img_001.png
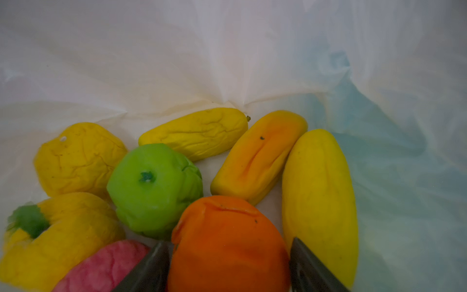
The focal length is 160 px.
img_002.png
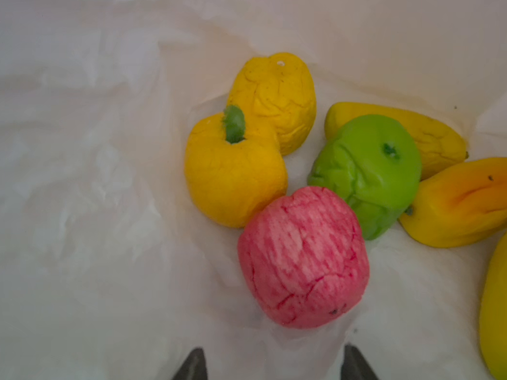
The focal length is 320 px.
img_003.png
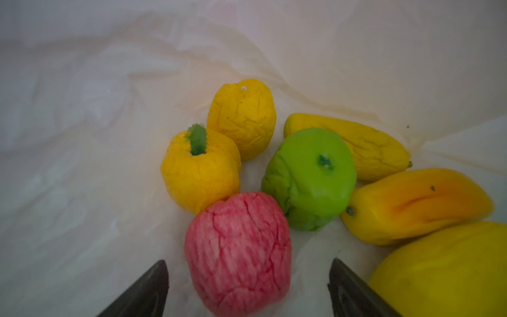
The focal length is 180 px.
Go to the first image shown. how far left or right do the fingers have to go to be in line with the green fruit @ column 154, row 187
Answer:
51 mm to the left
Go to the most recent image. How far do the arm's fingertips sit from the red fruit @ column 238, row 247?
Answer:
around 13 mm
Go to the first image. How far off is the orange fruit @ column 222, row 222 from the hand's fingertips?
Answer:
around 22 mm
